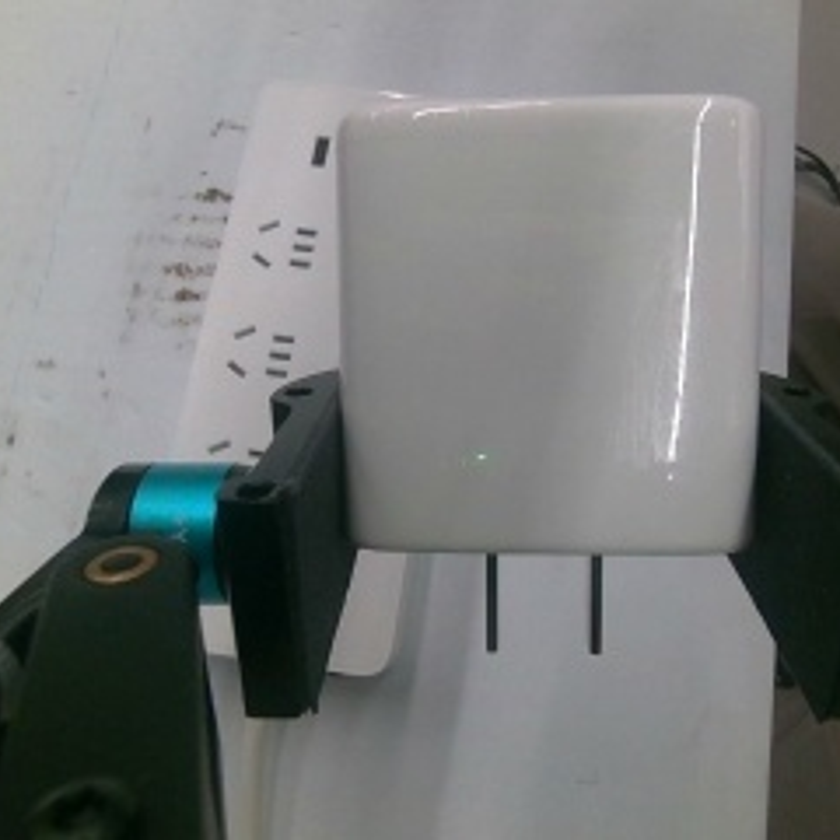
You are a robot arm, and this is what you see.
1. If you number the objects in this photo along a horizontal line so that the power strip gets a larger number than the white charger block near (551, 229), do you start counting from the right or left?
right
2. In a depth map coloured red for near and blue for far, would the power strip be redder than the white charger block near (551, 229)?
no
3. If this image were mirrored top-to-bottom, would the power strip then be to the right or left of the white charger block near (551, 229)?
left
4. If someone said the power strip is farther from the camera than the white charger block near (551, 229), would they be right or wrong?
right
